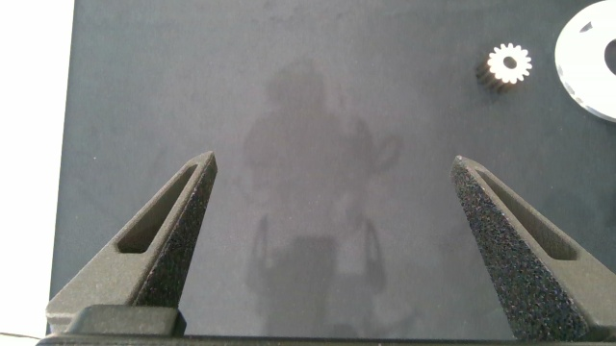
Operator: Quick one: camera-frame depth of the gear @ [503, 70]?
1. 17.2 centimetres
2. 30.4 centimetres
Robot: 2
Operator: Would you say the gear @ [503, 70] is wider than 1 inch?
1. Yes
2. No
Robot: 1
